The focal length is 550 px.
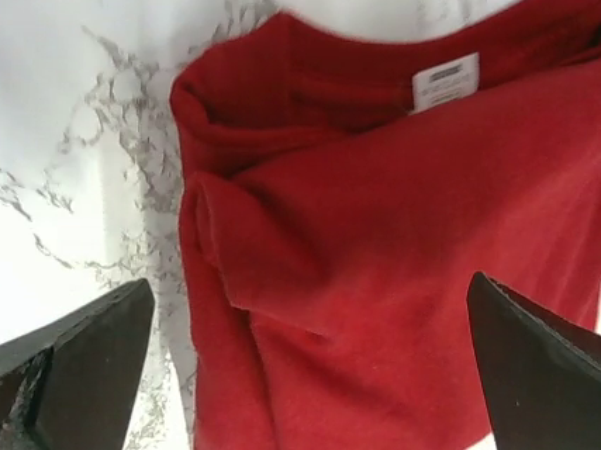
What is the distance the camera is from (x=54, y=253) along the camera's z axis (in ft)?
0.583

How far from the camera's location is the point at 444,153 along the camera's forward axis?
16.7 cm

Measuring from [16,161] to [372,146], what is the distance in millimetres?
104

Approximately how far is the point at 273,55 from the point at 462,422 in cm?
17.5

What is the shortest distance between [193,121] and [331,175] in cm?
4.2

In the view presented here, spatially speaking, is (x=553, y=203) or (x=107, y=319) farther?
(x=553, y=203)

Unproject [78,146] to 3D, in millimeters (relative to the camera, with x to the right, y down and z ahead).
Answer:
(-66, -23, 164)

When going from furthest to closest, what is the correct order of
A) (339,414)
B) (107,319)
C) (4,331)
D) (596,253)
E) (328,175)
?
(596,253)
(339,414)
(4,331)
(328,175)
(107,319)

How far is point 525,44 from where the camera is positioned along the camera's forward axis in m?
0.208

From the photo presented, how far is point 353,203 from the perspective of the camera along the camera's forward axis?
0.525 ft

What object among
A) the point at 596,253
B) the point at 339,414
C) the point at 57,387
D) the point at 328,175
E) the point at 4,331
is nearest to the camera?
the point at 57,387

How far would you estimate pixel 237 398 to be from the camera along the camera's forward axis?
0.659ft

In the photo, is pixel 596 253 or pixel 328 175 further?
pixel 596 253

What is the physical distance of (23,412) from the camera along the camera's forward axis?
0.273 feet

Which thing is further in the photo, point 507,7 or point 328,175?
point 507,7

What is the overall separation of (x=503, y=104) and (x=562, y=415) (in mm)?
114

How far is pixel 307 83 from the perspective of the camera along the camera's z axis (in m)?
0.179

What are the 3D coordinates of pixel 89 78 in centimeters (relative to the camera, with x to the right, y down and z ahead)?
(-5.9, -4.1, 15.5)

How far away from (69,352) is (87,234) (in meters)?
0.088

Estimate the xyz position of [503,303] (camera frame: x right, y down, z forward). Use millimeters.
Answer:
(44, 17, 120)

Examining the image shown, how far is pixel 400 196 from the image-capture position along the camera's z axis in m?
0.162

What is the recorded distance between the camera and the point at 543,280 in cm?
23.5

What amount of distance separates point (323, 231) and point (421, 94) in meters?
0.072
